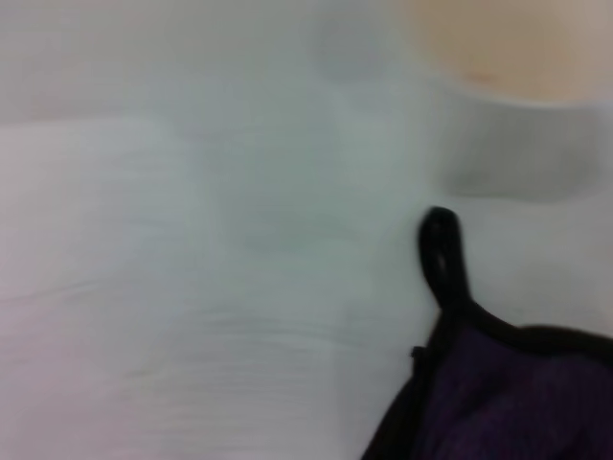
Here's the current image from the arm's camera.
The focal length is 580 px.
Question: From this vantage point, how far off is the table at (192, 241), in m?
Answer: About 0.238m.

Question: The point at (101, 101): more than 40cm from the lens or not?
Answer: No

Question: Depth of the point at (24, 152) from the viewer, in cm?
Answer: Roughly 24.7cm from the viewpoint.

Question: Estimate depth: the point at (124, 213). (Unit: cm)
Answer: Looks like 24.0cm.

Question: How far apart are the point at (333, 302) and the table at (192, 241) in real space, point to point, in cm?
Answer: About 6.3cm apart.

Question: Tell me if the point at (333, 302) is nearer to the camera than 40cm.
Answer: Yes

